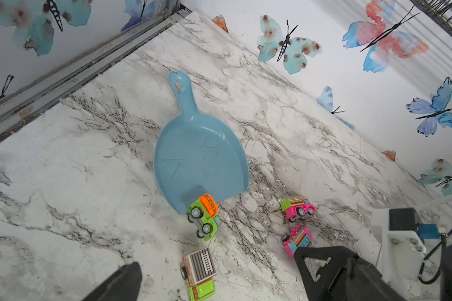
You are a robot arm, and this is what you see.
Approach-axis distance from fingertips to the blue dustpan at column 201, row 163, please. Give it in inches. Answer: 8.9
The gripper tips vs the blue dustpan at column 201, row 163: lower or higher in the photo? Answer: Lower
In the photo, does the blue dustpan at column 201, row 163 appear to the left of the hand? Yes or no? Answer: Yes
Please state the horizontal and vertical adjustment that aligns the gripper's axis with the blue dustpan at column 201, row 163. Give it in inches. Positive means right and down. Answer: [-2.5, 3.2]
